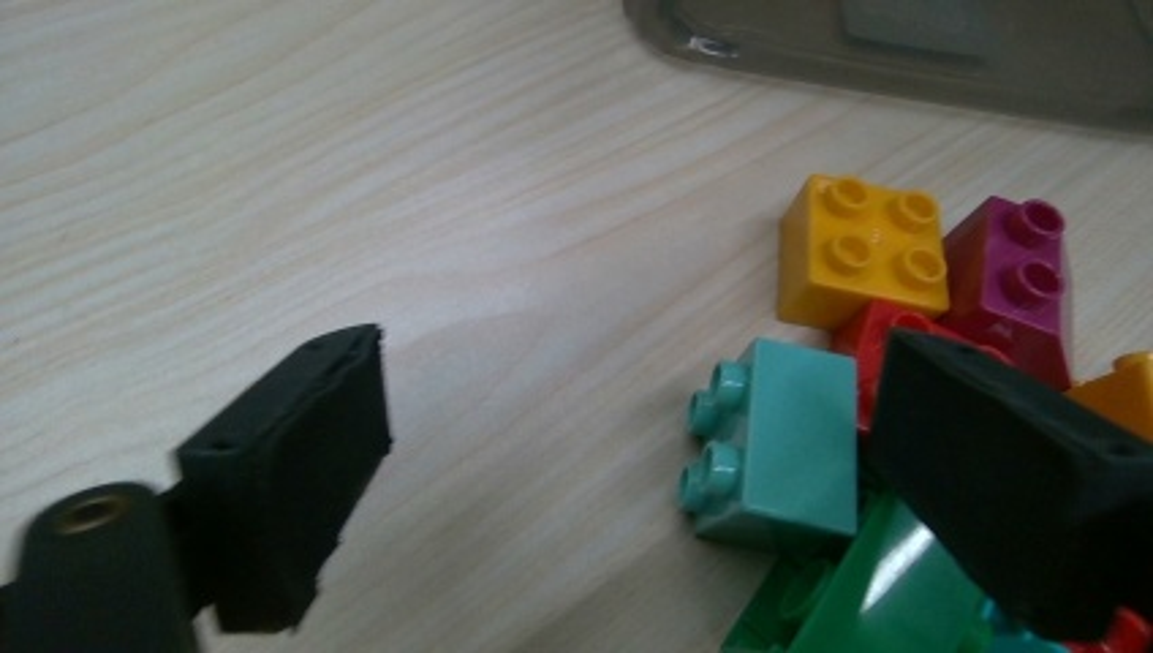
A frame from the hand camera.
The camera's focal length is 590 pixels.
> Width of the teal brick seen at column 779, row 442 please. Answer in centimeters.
2.6 centimeters
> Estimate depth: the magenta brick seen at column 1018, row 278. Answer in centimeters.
11.7 centimeters
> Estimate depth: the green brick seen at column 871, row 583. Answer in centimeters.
9.2 centimeters
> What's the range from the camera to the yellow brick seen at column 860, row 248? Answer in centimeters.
13.1 centimeters
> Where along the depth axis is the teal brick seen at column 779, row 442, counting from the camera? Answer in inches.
4.0 inches
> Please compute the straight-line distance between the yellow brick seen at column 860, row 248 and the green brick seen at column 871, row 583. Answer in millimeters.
72 millimeters
